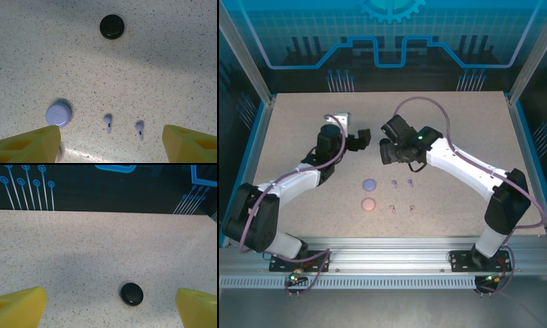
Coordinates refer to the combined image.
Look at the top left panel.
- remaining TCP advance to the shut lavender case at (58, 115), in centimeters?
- roughly 12.9 cm
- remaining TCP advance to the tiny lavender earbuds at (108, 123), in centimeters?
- roughly 12.1 cm
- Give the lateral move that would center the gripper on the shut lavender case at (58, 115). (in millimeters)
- left by 98 mm
